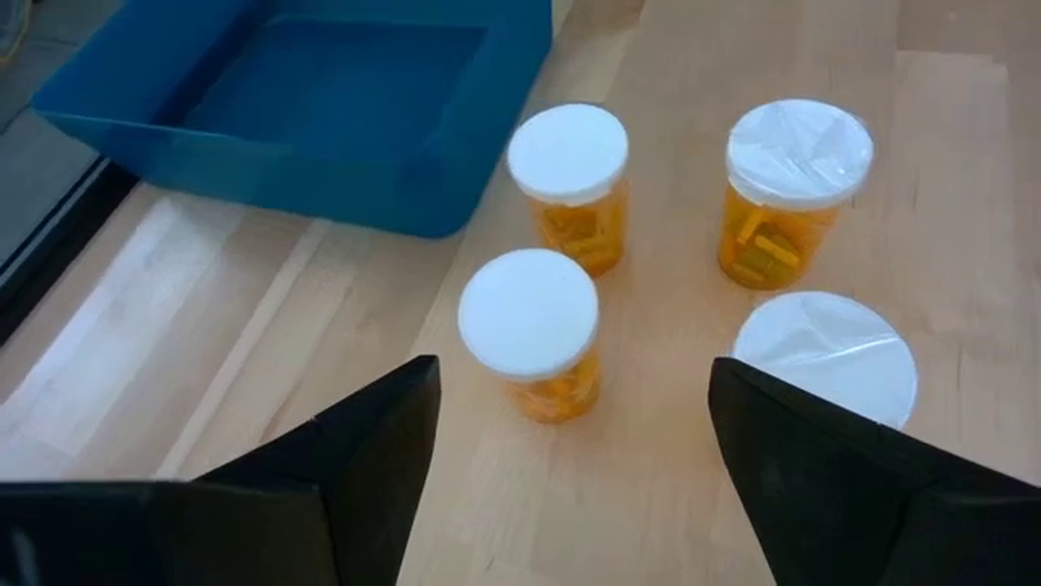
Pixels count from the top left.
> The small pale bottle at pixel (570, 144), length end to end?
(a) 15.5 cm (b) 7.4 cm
(b) 7.4 cm
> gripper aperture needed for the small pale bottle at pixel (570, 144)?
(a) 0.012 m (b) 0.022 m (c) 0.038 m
(c) 0.038 m
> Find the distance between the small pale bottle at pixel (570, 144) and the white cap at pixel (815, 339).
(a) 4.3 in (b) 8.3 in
(a) 4.3 in
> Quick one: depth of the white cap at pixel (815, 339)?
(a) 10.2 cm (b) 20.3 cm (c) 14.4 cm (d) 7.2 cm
(c) 14.4 cm
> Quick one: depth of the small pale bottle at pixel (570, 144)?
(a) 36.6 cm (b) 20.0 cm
(b) 20.0 cm
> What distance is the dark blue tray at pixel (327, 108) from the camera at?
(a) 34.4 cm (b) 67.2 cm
(a) 34.4 cm
